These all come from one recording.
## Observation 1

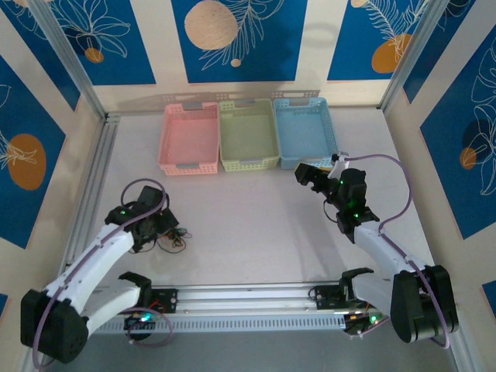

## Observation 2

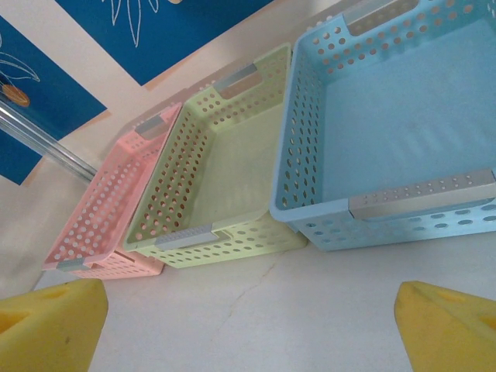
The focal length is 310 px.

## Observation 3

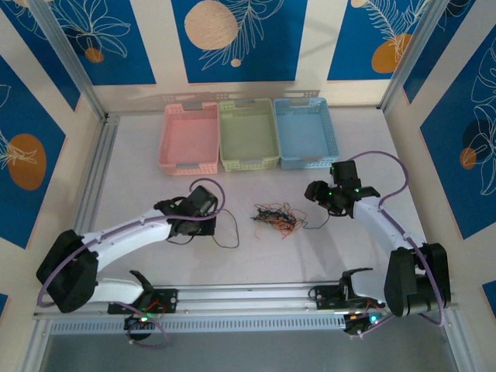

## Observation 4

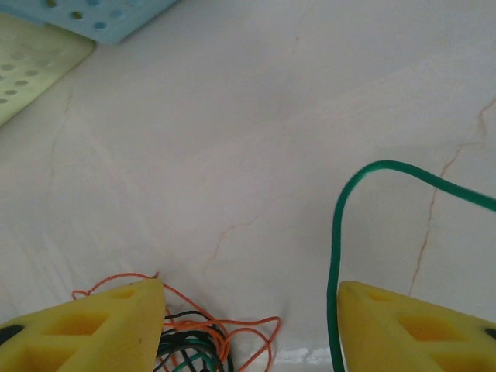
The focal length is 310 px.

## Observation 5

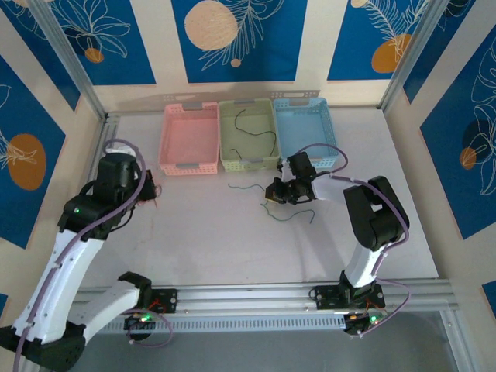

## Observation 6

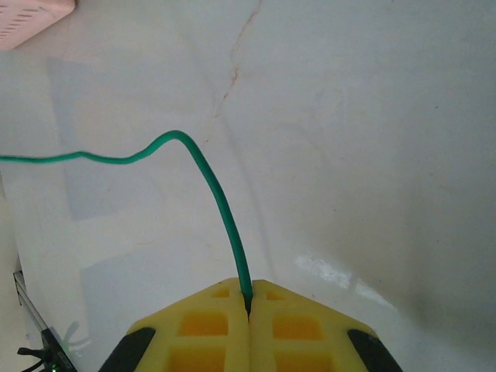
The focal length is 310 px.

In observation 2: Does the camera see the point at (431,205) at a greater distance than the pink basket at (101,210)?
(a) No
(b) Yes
(a)

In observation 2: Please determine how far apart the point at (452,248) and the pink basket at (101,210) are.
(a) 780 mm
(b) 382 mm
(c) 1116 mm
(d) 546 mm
(d)

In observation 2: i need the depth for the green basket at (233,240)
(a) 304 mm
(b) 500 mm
(a)

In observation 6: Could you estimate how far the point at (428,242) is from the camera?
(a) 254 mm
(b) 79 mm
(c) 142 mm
(b)

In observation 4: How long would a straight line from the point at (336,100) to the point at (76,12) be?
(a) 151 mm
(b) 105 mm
(a)

